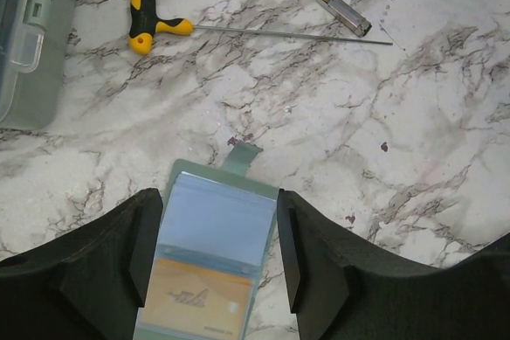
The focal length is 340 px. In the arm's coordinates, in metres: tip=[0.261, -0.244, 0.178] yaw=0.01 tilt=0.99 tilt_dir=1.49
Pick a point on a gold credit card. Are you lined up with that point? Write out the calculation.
Gold credit card: pixel (194, 300)
Where the gripper would land if lowered vertically: (200, 195)
Gap right in the image ≈ -0.005 m
Gap up in the image ≈ -0.089 m
Image right, in the arm's axes = (cos(yaw), sin(yaw)) = (cos(0.01), sin(0.01)) = (1.000, 0.010)
Image up, in the arm's axes = (-sin(yaw), cos(yaw)) = (-0.010, 1.000)
Move = gap right × image right + gap up × image up = -0.005 × (1.000, 0.010) + (-0.089) × (-0.010, 1.000) = (-0.004, -0.089) m
Goal = tip + move = (0.261, -0.244) + (-0.004, -0.089) = (0.257, -0.333) m
Distance to move = √((-0.004)² + (-0.089)²) = 0.089 m
Lined up (within 0.02 m)? 0.089 ≥ 0.02, so no
